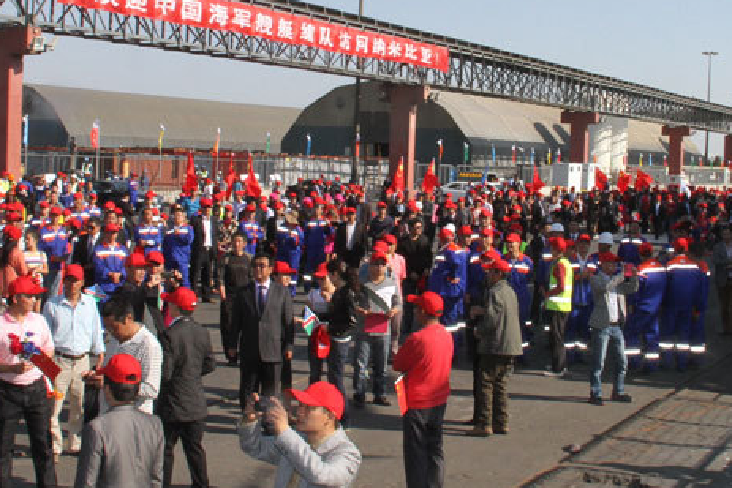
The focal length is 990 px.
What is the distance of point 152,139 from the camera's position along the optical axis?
228 ft

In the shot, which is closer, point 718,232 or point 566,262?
point 566,262

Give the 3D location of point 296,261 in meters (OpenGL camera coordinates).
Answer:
(-1.17, -0.28, -17.05)

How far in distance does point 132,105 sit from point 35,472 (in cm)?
6531

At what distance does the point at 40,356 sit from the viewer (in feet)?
24.3

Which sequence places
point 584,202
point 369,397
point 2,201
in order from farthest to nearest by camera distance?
point 584,202 → point 2,201 → point 369,397

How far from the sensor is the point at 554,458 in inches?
352

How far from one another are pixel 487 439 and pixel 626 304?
14.6 feet

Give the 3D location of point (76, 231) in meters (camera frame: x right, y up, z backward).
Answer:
(-4.51, 0.22, -15.92)

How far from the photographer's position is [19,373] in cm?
754

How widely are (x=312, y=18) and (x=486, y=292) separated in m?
29.9

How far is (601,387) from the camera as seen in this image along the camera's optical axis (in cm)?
1145

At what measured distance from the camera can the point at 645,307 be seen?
1230 centimetres

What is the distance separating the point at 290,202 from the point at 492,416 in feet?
38.2

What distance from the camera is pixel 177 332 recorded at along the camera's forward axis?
24.4 feet

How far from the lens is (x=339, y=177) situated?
43.8 meters

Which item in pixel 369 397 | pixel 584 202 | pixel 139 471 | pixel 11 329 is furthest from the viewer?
pixel 584 202

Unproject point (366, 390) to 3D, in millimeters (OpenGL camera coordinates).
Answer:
(11, -1620, -11245)

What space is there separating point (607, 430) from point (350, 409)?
271 cm

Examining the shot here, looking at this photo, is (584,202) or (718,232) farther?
(584,202)

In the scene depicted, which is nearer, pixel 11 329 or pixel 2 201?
pixel 11 329

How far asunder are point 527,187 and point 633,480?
21.3 meters

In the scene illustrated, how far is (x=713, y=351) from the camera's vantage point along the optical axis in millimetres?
14447
